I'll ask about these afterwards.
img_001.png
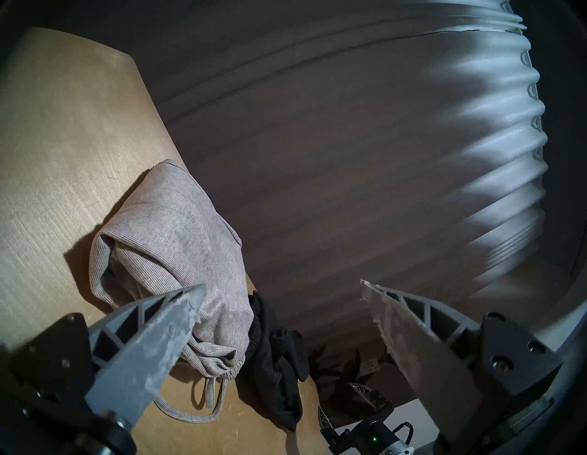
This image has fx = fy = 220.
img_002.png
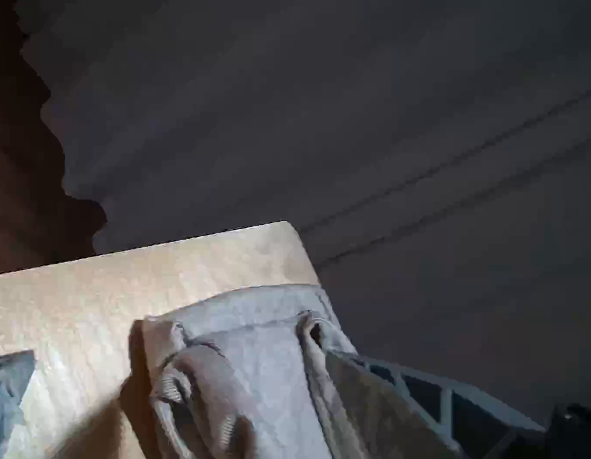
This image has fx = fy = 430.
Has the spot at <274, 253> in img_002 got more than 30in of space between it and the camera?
no

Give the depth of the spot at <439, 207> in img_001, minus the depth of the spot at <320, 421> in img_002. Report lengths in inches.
35.8

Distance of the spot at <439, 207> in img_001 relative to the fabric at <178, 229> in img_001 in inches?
55.0

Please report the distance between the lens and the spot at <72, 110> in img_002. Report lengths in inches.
45.5

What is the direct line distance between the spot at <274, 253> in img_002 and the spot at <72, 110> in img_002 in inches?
42.5

